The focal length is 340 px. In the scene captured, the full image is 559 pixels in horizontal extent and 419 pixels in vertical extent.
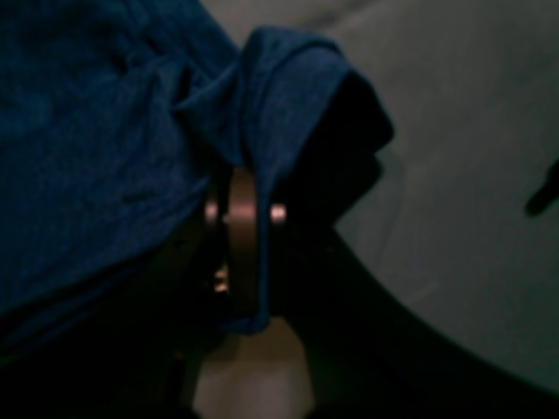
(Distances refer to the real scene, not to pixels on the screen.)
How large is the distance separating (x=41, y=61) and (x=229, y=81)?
0.084m

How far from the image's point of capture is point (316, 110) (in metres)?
0.097

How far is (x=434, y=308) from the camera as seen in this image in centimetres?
12.9

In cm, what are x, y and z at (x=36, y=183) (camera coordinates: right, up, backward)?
(-9.7, 1.1, -12.9)

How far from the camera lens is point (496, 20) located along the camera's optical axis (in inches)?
4.41

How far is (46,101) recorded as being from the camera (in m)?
0.130

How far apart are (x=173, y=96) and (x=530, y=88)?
115 mm

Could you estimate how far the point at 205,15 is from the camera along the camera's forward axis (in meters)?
0.112

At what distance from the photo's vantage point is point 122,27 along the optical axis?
11.9 cm

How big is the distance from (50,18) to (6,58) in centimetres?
2.7

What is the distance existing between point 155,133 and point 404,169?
0.089 metres

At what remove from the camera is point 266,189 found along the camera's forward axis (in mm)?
94

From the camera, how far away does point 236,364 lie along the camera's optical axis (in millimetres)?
152

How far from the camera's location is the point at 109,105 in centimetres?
12.1

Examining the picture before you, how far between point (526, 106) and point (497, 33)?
25 millimetres

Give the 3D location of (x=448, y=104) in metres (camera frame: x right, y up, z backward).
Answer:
(0.056, 0.035, -0.118)

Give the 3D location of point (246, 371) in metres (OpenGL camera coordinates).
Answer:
(-0.015, -0.073, -0.151)

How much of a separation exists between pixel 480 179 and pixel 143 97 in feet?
0.393
